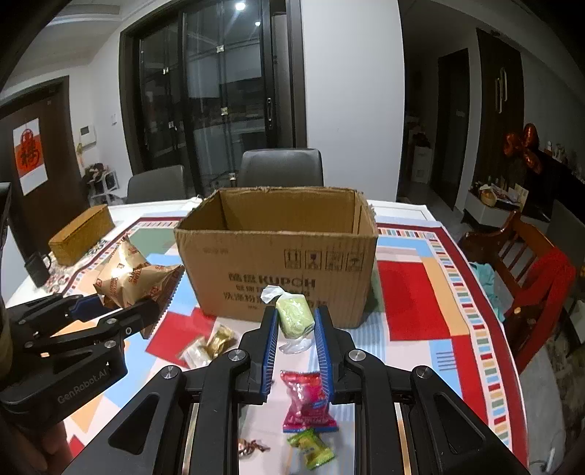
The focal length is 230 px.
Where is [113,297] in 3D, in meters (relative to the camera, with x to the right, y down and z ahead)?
(-0.136, 0.034, 0.125)

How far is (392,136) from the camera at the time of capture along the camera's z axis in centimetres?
115.8

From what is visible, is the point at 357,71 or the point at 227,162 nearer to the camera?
the point at 357,71

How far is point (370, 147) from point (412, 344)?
4.159ft

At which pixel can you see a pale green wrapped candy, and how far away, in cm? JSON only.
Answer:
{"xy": [294, 314], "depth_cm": 12.0}

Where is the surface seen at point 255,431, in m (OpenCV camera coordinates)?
(-0.045, 0.198, 0.186)

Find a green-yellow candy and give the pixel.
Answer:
(311, 449)

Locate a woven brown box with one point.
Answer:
(82, 233)

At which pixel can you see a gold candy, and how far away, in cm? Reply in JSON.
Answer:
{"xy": [220, 339], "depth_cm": 27.9}

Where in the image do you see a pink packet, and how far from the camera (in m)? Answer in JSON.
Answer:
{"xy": [306, 402], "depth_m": 0.193}

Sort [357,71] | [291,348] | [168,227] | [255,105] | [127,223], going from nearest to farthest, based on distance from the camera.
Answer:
[291,348] < [168,227] < [127,223] < [357,71] < [255,105]

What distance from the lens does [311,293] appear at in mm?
261

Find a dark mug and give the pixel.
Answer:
(37, 268)

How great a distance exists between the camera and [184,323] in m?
0.31

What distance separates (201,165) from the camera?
161.8cm

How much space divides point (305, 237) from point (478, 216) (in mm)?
2317

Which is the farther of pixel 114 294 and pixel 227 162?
pixel 227 162

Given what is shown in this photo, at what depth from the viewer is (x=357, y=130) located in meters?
1.18

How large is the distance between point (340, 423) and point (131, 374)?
0.29 m

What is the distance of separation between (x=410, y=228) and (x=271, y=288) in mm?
506

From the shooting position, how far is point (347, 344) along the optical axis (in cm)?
8.4

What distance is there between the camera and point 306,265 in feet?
0.78

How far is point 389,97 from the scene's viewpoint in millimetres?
1015
